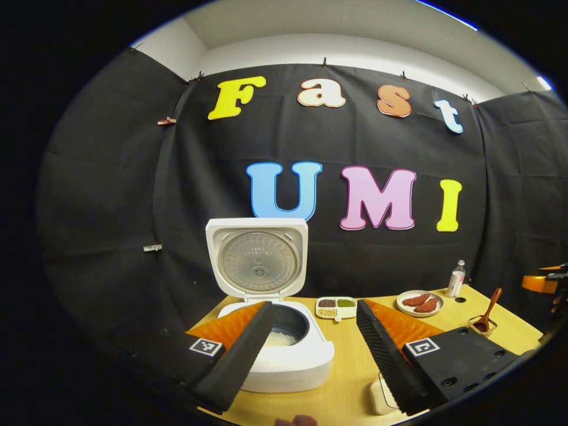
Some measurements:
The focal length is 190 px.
From the camera, how far is the white rice cooker near (281, 349) (millimeters)?
237

What depth would a depth sensor at the camera report for pixel (297, 104) (millimeters)?
769

Compute the depth of pixel (345, 115) in camera coordinates. (in millimeters)
742

Determine whether pixel (203, 131) or pixel (403, 301) is closer to the camera.
pixel (403, 301)

Does the gap between the lens and pixel (365, 241) exceed 350 millimetres?
yes

